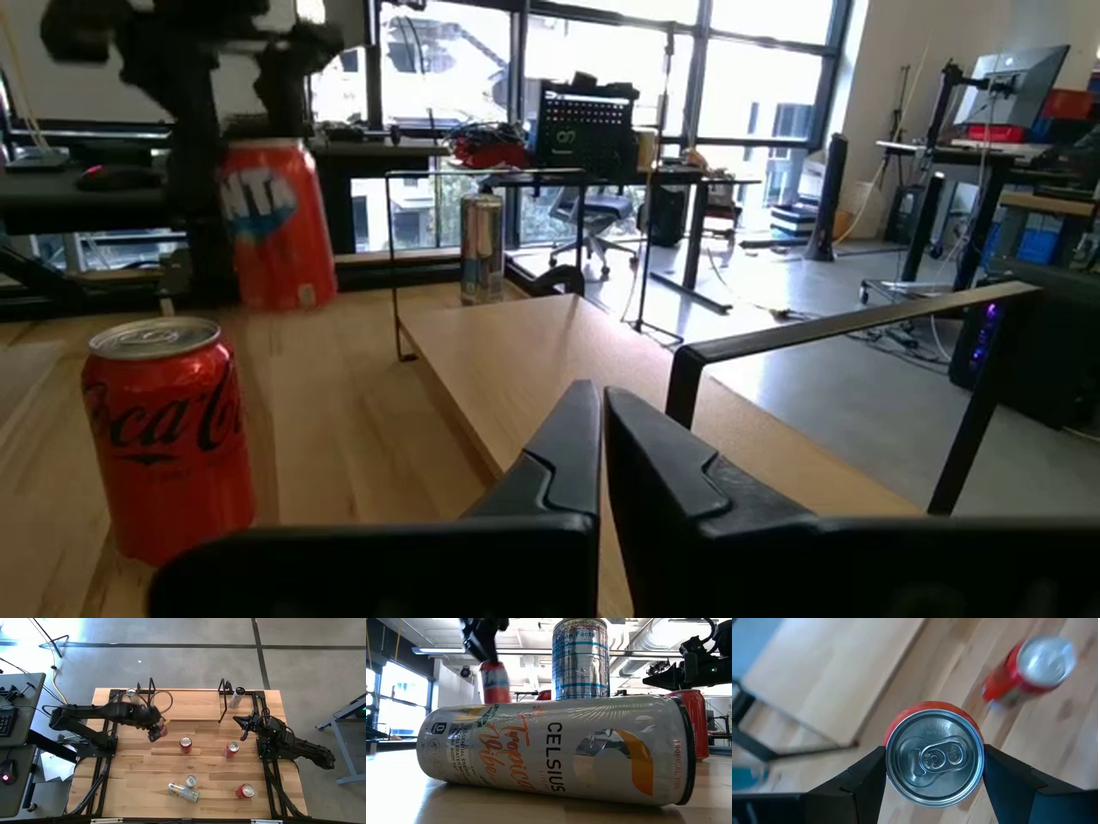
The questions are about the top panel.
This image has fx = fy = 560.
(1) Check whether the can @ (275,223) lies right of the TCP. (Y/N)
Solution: N
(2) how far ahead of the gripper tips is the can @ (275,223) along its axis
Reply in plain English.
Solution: To be level with the can @ (275,223), the gripper must still advance 29.0 cm.
